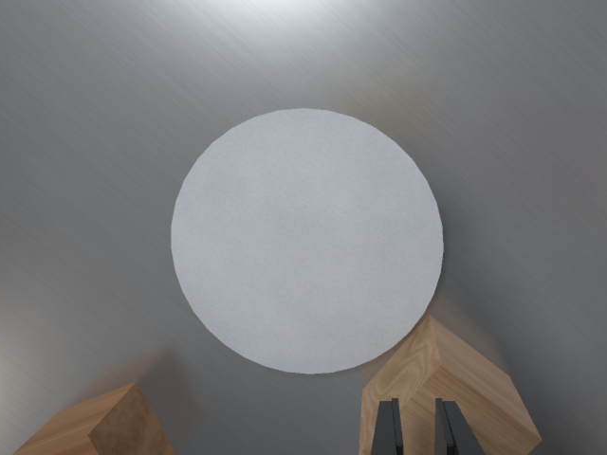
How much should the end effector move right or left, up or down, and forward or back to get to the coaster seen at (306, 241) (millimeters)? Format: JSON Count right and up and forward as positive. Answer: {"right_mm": -31, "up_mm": 30, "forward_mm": 57}
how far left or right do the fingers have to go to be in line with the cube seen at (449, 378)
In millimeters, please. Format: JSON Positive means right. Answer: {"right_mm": 11}
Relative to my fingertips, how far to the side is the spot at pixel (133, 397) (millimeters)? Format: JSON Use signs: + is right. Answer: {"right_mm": -91}
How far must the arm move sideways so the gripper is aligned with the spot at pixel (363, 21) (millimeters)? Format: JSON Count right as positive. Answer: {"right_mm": -12}
